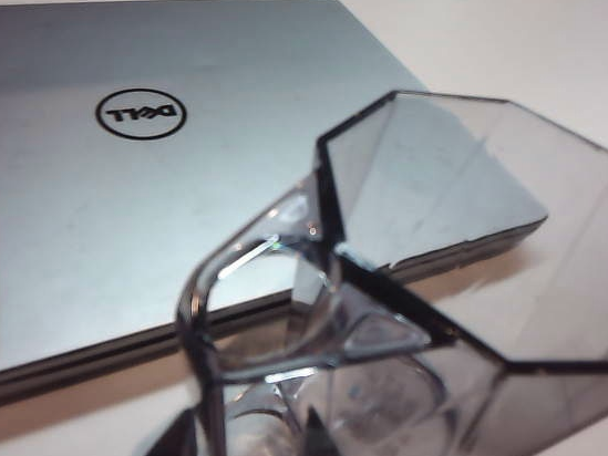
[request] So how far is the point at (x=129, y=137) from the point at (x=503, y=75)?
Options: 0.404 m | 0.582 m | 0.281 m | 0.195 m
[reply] 0.281 m
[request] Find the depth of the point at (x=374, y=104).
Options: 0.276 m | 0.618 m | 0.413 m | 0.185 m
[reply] 0.276 m
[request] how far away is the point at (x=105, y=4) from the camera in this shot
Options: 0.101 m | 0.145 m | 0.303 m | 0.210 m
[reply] 0.303 m
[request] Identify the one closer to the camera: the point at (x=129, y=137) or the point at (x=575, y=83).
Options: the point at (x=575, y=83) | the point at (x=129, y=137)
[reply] the point at (x=129, y=137)
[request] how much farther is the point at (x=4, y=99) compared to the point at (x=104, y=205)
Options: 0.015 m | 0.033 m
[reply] 0.033 m
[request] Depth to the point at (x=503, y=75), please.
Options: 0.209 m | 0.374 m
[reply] 0.374 m
